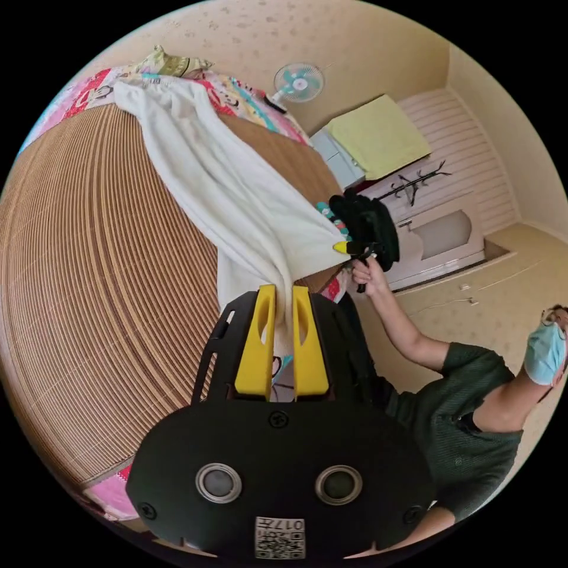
Distance of the spot at pixel [191, 316] from the lens? Use a full sentence.
The estimated depth of the spot at pixel [191, 316] from the camera is 277 mm.

Which is closer: the spot at pixel [164, 286], the spot at pixel [322, 434]? Use a full sentence.
In the comparison between the spot at pixel [164, 286] and the spot at pixel [322, 434], the closer to the camera is the spot at pixel [322, 434].

Which is closest to the camera between the spot at pixel [364, 234] and the spot at pixel [156, 252]? Use a full sentence.
Of the spot at pixel [364, 234] and the spot at pixel [156, 252], the lower depth value goes to the spot at pixel [156, 252].

Quick one: depth of the spot at pixel [364, 199]? Tell me briefly.
The spot at pixel [364, 199] sits 720 mm from the camera.

Give me the depth of the spot at pixel [407, 181]. Use a full sentence.
The spot at pixel [407, 181] appears at a camera distance of 1540 mm.

